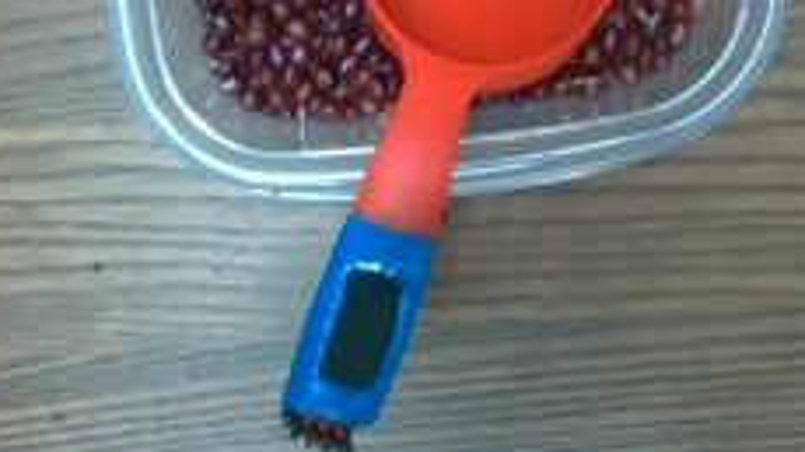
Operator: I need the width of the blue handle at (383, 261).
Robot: Roughly 0.022 m
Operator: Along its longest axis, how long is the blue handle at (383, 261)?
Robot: Roughly 0.044 m
